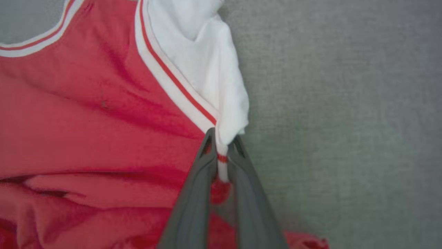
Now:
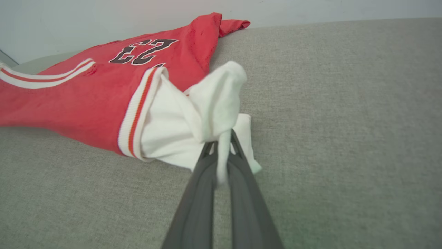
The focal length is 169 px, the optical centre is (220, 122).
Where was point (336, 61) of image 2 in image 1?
out of view
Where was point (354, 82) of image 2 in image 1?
out of view
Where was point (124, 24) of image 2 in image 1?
out of view
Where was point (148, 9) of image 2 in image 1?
out of view
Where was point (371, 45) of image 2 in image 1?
out of view
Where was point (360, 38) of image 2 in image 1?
out of view
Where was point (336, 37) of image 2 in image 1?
out of view
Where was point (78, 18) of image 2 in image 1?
out of view
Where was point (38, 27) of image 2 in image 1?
out of view
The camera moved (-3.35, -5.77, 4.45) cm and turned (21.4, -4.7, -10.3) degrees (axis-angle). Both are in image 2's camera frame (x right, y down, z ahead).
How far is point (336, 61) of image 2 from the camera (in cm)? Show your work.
Match in image 1: out of view, so can't triangulate
Depth by eye ≈ 17.4 cm
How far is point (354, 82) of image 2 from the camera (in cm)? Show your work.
Match in image 1: out of view, so can't triangulate
Depth by eye ≈ 15.4 cm
